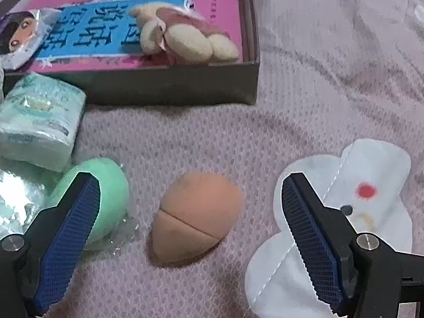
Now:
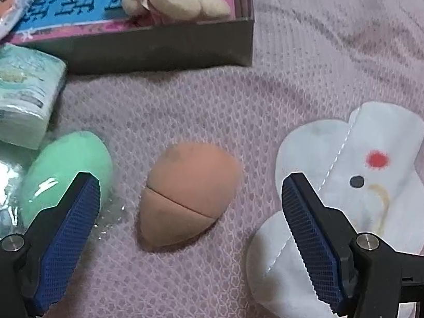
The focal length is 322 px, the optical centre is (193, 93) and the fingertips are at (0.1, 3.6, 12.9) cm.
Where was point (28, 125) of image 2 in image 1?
[55, 150]
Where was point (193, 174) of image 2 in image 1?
[201, 200]
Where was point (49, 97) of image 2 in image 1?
[73, 126]
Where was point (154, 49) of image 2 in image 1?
[167, 86]
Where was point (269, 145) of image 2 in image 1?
[268, 177]
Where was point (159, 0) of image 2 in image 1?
[175, 43]
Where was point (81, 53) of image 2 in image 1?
[99, 85]
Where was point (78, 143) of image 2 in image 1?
[98, 168]
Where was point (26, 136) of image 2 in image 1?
[52, 160]
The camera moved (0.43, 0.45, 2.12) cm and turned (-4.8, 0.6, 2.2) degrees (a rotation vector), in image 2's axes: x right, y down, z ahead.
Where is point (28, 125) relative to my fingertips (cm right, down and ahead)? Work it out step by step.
Same point in image 1: (55, 150)
Lens distortion: too large to triangulate
Depth: about 14.1 cm
Right of the camera: about -8.0 cm
Down from the camera: about 1.5 cm
Offset = (right, down, depth) - fingertips = (-8.0, 1.5, 14.1) - (0.1, 3.6, 12.9) = (-8.1, -2.1, 1.2) cm
Between the fingers? no
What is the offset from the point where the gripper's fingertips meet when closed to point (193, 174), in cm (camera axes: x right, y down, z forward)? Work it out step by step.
Same point in image 1: (201, 200)
Lens distortion: small
Corrected for the turn = (201, 200) rotated by (4.8, -0.6, -2.2) degrees = (201, 170)
Disparity in x = 201 - 193 = 8 px, too small to triangulate
Depth: about 13.1 cm
Right of the camera = (x - centre x) * depth / focal length = (193 - 193) * 13.1 / 322 = 0.0 cm
Down from the camera = (y - centre y) * depth / focal length = (174 - 93) * 13.1 / 322 = 3.3 cm
Offset = (right, down, depth) - fingertips = (0.0, 3.3, 13.1) - (0.1, 3.6, 12.9) = (-0.1, -0.3, 0.2) cm
Between the fingers? yes
